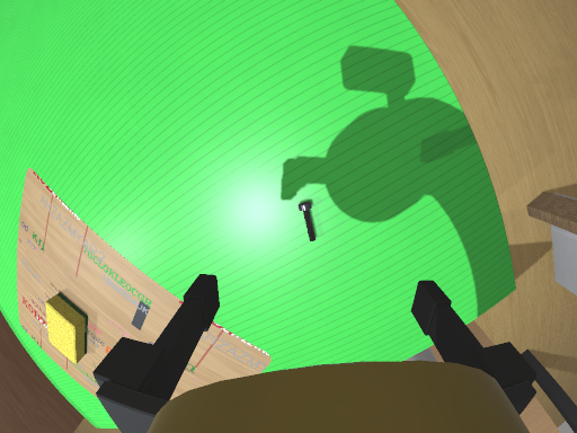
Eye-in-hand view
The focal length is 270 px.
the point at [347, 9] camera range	19 centimetres
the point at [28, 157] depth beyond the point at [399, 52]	5 centimetres
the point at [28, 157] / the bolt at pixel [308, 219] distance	40 centimetres
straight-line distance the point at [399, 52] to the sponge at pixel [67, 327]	52 centimetres
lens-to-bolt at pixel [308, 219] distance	23 centimetres
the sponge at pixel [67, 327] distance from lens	27 centimetres
